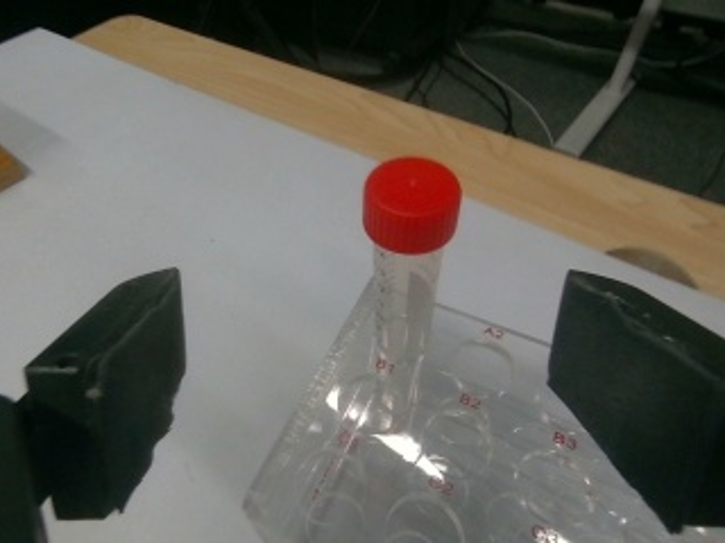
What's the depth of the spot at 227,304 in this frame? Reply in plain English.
Estimated at 24.1cm.
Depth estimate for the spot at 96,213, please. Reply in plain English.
Around 28.3cm.
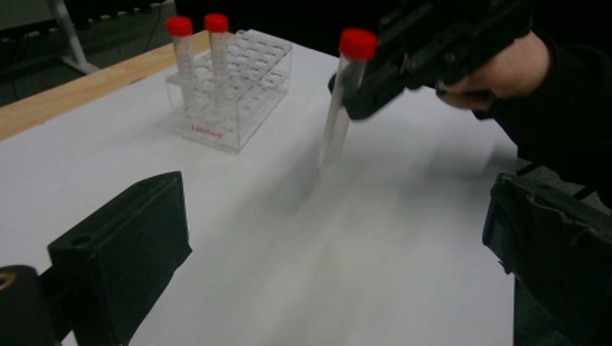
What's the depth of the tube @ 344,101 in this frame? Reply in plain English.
Estimated at 20.9cm.
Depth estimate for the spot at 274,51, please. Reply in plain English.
Around 39.5cm.
